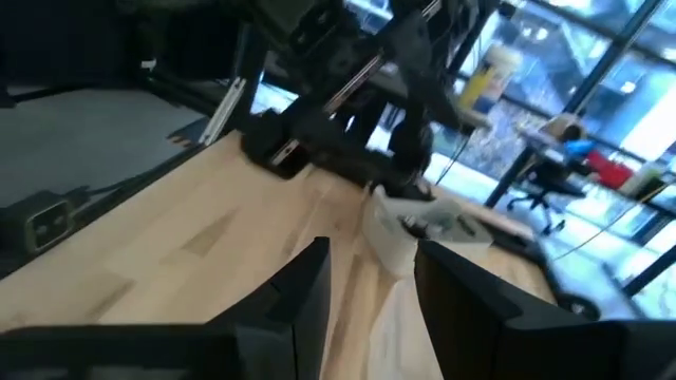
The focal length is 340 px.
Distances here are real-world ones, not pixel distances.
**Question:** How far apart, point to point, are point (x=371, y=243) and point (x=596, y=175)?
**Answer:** 2.411 meters.

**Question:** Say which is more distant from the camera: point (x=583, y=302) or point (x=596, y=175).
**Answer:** Point (x=596, y=175).

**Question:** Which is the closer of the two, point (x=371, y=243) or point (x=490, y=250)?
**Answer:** Point (x=371, y=243).

